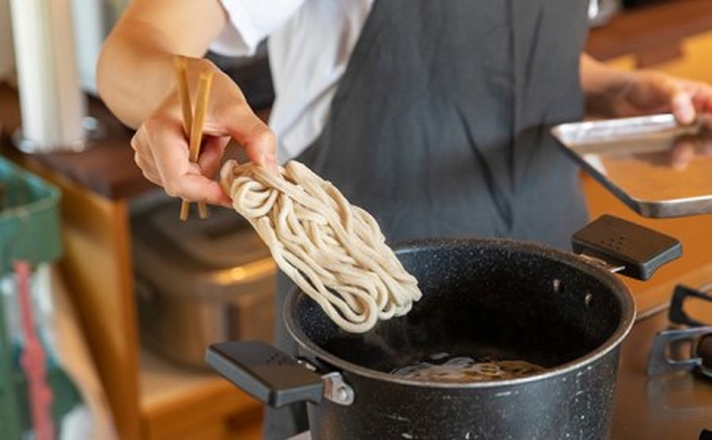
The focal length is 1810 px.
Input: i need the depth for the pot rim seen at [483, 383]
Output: The pot rim seen at [483, 383] sits about 114.7 cm away.
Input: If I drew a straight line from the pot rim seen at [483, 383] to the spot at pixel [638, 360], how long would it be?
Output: It's about 33.6 cm.
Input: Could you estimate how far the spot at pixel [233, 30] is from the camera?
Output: Estimated at 158.4 cm.
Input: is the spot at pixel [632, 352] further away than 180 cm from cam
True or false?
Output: false
